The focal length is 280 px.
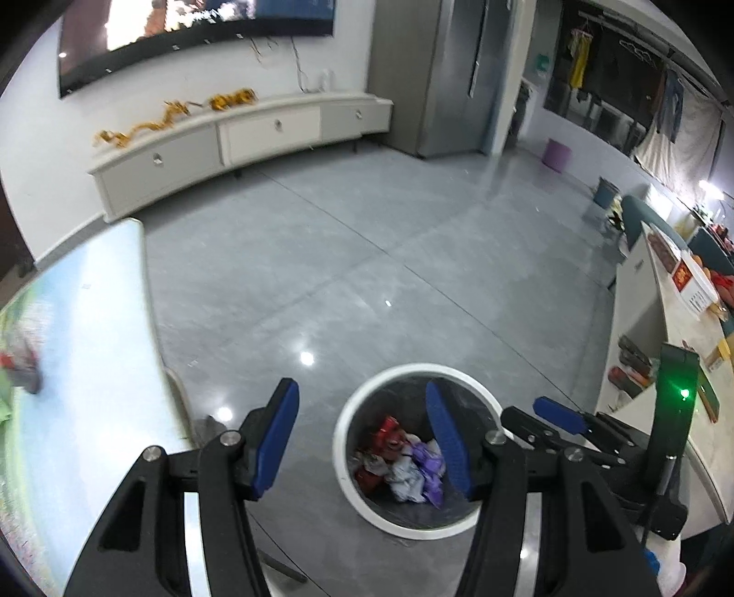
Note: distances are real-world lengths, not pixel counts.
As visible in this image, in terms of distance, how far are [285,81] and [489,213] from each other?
140.9cm

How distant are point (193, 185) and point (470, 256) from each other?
4.847ft

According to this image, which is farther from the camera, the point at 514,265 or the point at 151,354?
the point at 514,265

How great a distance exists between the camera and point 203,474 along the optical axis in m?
0.06

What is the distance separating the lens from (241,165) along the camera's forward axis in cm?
120.1

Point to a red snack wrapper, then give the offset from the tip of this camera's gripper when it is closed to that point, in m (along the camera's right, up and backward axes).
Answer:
[388, 435], offset (0.043, -0.177, -0.311)

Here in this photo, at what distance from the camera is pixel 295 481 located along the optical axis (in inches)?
19.18

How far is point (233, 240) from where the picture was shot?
0.96 meters

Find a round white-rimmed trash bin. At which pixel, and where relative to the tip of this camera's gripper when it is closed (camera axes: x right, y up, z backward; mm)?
[363,414], offset (0, -113, -249)

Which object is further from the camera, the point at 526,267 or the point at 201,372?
the point at 526,267

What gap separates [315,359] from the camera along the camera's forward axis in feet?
2.24

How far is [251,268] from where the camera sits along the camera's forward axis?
87.0 centimetres

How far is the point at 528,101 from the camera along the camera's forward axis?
226.5 centimetres

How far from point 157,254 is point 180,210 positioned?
346mm

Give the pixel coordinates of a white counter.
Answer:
(666, 321)

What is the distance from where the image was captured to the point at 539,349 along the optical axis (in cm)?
76.0

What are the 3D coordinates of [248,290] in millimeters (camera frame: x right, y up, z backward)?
(-349, 59, -811)

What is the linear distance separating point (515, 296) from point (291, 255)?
2.646 feet

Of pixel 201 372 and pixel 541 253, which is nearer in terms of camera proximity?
pixel 201 372

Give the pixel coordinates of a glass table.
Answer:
[91, 331]

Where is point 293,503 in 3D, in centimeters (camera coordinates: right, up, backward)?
(-13.9, -38.8, -45.7)
